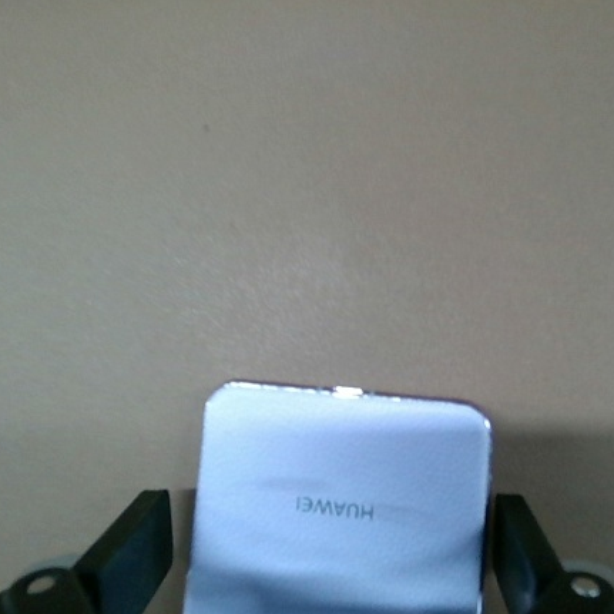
For the jaws to reach the phone at <341, 500>, they need to travel 0.002 m right, 0.013 m up and 0.023 m back.
